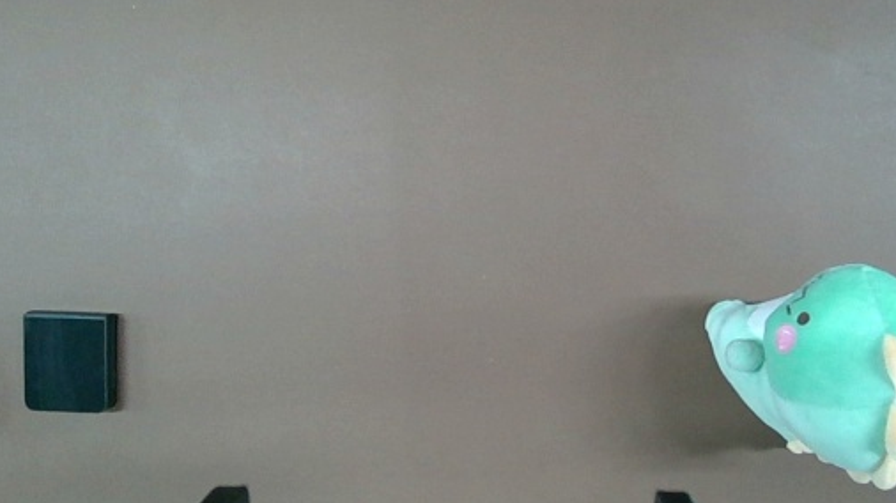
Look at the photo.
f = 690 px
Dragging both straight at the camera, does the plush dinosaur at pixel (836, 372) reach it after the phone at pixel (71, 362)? no
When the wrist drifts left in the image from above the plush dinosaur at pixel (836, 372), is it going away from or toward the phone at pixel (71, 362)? toward
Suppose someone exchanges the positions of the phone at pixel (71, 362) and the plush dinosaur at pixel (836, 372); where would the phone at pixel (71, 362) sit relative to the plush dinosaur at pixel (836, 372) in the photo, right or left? right
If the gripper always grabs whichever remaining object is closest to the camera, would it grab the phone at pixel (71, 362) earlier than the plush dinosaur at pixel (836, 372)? no
